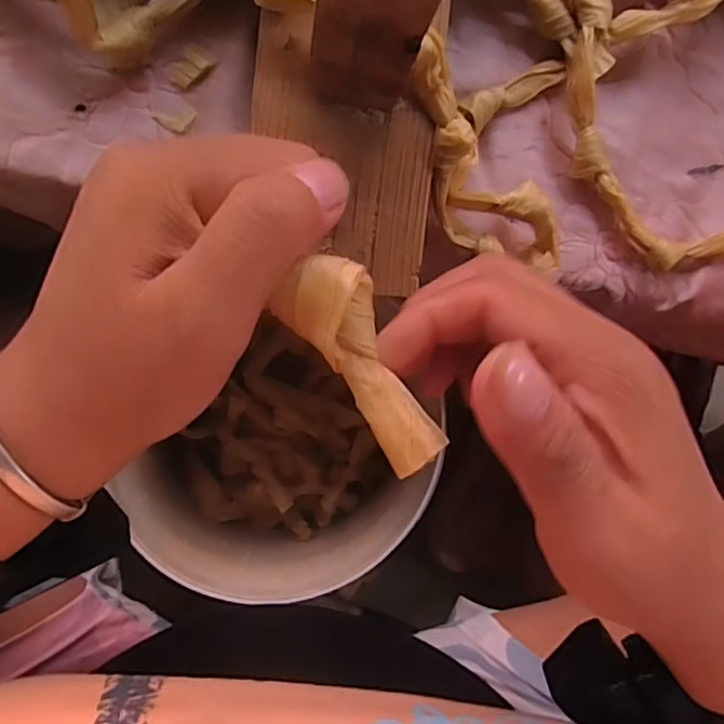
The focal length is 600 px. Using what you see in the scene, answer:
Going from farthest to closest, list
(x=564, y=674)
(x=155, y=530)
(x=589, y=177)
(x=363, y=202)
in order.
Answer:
(x=155, y=530), (x=589, y=177), (x=363, y=202), (x=564, y=674)

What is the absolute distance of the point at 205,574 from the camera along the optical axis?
1.489ft

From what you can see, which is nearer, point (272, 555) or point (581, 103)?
point (581, 103)

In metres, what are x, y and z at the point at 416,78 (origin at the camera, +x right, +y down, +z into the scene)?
(0.025, -0.130, 0.276)

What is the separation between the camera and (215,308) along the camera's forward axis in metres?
0.144

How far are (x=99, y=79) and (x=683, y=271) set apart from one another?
1.068ft

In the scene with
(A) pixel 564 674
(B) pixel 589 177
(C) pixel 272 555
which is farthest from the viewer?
(C) pixel 272 555

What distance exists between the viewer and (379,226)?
0.289 metres

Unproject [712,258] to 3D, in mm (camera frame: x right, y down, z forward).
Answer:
(195, -57, 335)

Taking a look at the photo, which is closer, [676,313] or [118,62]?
[118,62]

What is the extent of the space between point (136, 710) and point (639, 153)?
13.78 inches

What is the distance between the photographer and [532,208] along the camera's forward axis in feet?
0.990

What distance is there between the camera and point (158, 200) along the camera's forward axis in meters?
0.149

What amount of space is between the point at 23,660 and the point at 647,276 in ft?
1.259

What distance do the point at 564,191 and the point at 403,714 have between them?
267 millimetres

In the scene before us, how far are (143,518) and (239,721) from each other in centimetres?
30.5

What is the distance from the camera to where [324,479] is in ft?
1.775

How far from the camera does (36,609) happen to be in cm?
32.0

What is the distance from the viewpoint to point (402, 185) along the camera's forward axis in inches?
11.39

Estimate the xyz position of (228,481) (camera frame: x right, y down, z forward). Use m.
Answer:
(-0.120, 0.108, 0.545)

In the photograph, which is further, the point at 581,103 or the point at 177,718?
the point at 581,103

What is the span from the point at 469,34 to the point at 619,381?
0.246 metres

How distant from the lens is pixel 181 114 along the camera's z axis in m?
0.306
